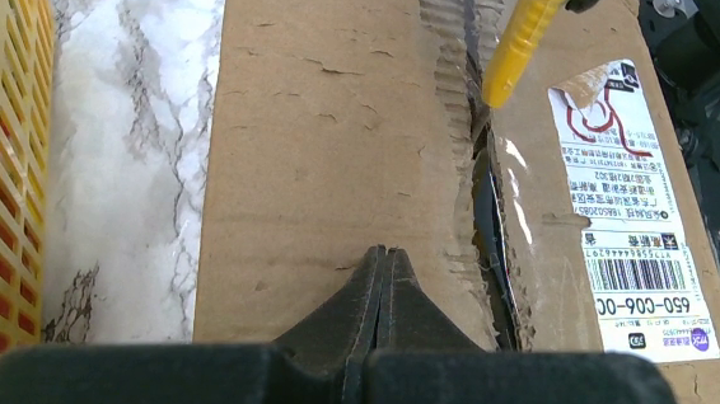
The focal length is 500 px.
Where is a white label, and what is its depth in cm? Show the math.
Position in the image: (649, 299)
Opposite edges: (581, 75), (666, 361)
Span in pixels = √((666 - 581)² + (361 - 75)²) = 298 px
Real span ≈ 11.5 cm
Depth = focal length · real span / span in pixels = 500 · 11.5 / 298 = 19.3 cm
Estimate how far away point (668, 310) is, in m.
0.18
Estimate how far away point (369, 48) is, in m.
0.18
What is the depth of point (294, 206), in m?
0.15
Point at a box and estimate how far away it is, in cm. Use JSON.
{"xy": [341, 154], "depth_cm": 16.2}
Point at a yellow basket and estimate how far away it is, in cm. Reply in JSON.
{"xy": [24, 8], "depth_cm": 25.1}
